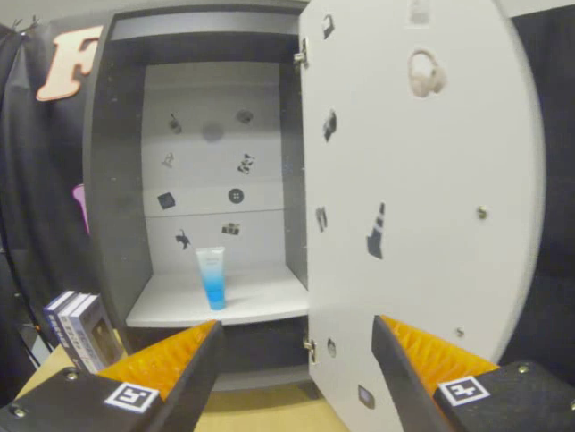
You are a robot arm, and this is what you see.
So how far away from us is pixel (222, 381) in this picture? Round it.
0.52 m.

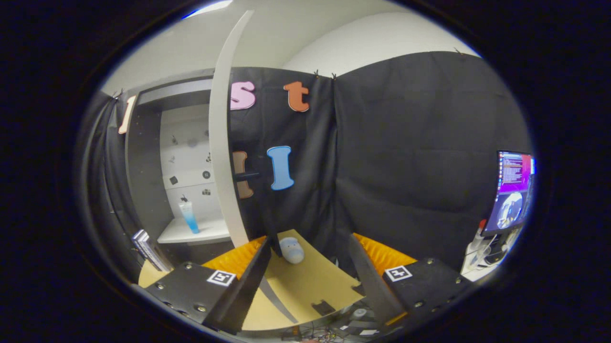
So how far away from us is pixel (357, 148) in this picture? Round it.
1.02 m.

